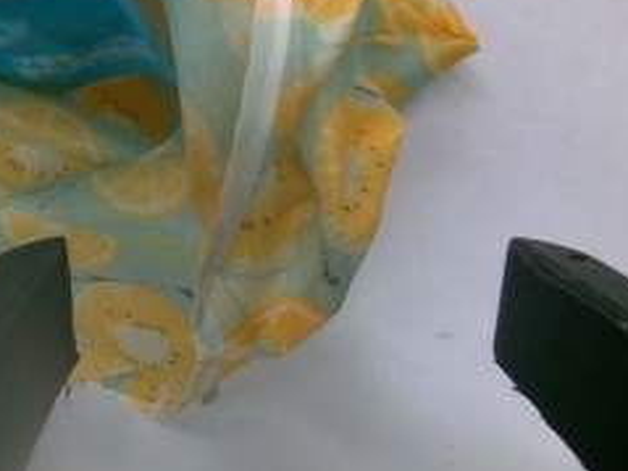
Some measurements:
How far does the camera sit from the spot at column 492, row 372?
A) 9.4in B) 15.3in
A

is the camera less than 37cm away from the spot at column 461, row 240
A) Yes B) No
A

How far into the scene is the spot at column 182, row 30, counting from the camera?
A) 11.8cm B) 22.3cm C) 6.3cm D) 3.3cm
A

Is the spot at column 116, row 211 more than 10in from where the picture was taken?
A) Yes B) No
B

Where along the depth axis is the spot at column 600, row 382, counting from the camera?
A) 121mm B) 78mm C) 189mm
B

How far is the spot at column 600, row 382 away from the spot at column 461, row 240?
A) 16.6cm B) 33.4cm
A

